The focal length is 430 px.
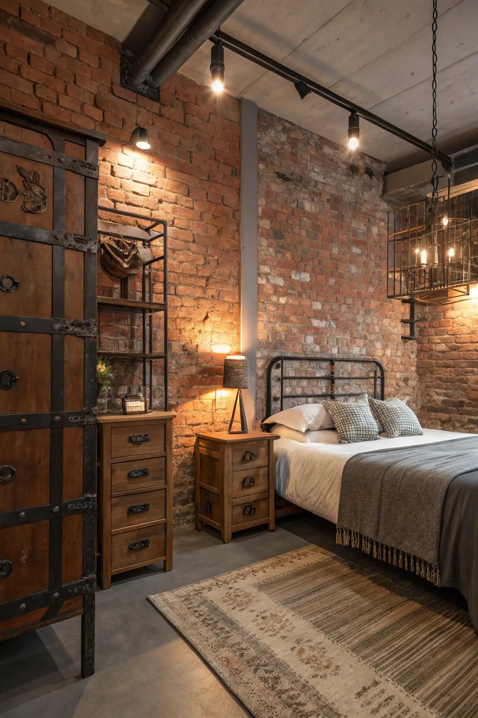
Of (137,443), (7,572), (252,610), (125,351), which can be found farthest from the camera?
(125,351)

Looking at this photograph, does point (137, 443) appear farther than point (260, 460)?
No

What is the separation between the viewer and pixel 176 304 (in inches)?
129

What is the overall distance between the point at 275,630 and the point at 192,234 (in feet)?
8.77

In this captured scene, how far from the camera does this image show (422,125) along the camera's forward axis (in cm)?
428

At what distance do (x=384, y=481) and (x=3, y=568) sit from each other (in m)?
1.93

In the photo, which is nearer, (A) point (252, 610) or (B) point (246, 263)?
(A) point (252, 610)

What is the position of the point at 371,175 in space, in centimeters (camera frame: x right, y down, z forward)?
(150, -208, 490)

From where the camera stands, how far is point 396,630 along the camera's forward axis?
1.97m

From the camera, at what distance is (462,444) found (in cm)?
330

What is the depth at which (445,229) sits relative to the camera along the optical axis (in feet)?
13.5

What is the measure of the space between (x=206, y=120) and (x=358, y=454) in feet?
9.27

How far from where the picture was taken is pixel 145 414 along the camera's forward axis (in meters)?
2.64

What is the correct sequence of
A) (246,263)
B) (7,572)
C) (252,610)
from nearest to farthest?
(7,572)
(252,610)
(246,263)

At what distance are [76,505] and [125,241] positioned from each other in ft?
6.01

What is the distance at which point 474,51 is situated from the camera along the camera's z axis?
3.22 meters

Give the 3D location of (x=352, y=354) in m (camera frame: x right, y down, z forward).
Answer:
(1.22, -0.05, 4.66)

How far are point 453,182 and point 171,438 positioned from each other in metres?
4.28

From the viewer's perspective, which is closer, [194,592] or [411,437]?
[194,592]

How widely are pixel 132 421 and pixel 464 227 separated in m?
4.27

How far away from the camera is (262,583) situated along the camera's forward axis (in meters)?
2.40

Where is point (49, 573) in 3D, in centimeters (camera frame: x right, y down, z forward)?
(-73, 83, 167)

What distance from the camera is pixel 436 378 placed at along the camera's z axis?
5.21 meters
